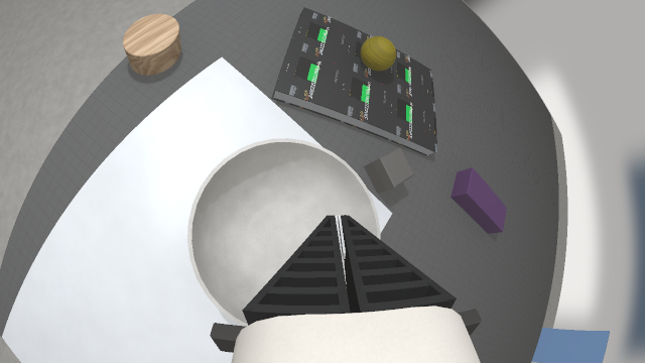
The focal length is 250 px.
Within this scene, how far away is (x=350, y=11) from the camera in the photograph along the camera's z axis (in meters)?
0.327

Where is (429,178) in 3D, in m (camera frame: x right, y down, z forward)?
(0.139, -0.003, 0.307)

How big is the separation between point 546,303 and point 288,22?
0.824 metres

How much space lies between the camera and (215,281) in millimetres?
163

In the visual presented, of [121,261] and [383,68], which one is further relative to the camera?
[383,68]

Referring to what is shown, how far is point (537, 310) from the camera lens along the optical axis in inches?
15.39

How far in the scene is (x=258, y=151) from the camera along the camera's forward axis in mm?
190

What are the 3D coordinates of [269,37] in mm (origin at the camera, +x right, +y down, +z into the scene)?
(-63, -170, 262)

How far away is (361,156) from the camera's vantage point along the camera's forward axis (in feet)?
0.893

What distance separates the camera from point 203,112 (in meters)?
0.216

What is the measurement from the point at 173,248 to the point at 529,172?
0.677 meters

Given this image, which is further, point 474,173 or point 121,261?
point 474,173

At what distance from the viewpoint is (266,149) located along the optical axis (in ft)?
0.631

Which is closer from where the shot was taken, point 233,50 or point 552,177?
point 233,50

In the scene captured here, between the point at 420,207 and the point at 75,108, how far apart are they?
61.64 inches

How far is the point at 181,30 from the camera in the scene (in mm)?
221

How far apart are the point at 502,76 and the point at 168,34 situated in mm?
723
